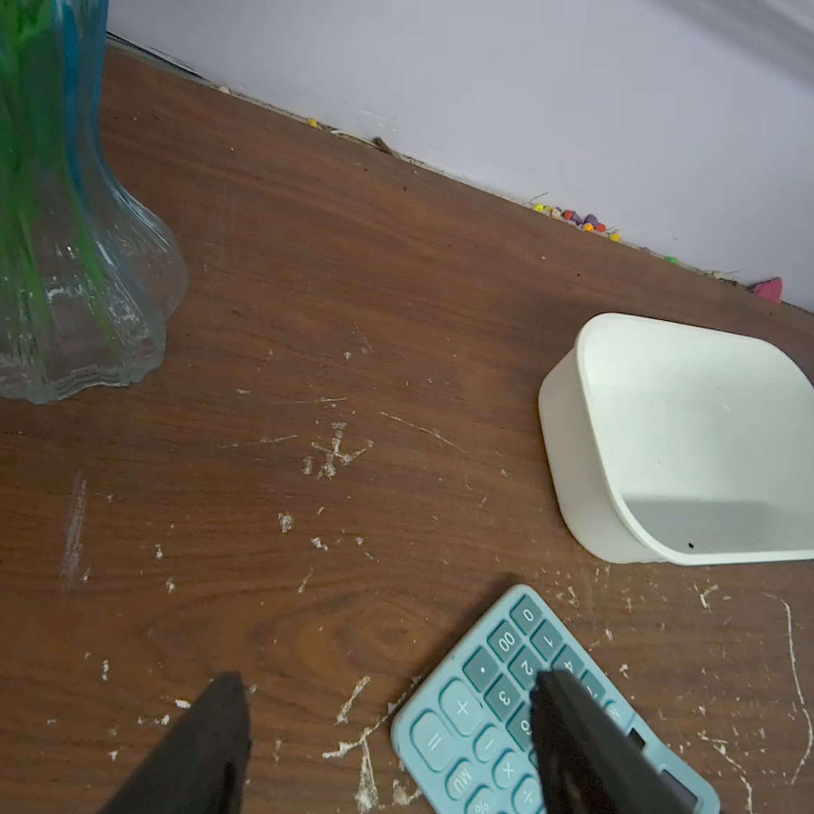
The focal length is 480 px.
Q: After mirroring the image top-to-bottom, on which side of the gripper, right or left, would the teal calculator sit?
A: right
Q: If I slice the image with a vertical cut through the gripper, which piece, right or left, would not contain the teal calculator?
A: left
